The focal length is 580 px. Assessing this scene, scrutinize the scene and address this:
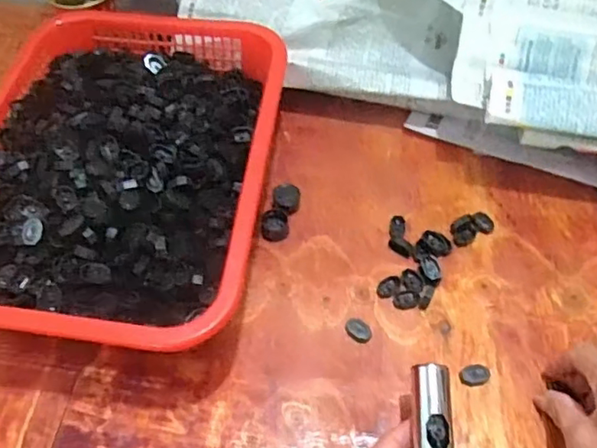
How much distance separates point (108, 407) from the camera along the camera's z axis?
0.44 meters

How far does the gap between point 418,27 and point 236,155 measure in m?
0.26

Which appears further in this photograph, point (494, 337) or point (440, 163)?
point (440, 163)

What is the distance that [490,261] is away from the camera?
0.51 meters

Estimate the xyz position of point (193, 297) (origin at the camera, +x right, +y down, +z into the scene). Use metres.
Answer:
(-0.077, 0.054, 0.425)

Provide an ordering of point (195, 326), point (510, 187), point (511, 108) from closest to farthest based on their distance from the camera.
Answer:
point (195, 326), point (511, 108), point (510, 187)

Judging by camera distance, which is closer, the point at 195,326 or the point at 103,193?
the point at 195,326

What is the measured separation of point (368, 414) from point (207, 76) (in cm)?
33.4

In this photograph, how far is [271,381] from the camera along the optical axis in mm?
450

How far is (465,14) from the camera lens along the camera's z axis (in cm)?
53.5

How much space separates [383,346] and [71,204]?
0.873ft

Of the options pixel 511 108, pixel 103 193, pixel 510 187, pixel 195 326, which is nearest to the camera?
pixel 195 326

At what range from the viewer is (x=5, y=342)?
46.4 centimetres

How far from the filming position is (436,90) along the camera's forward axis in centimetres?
56.8

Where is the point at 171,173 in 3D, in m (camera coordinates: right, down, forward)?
(-0.099, -0.039, 0.449)

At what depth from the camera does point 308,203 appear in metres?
0.55

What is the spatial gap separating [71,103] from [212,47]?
0.505 feet

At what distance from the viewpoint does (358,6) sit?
0.57m

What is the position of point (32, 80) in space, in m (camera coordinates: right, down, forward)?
(-0.248, -0.134, 0.532)

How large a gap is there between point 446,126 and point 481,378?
262 mm

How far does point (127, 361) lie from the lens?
458mm

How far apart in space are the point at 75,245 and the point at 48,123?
0.401 ft

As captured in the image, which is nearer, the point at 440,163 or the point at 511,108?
the point at 511,108
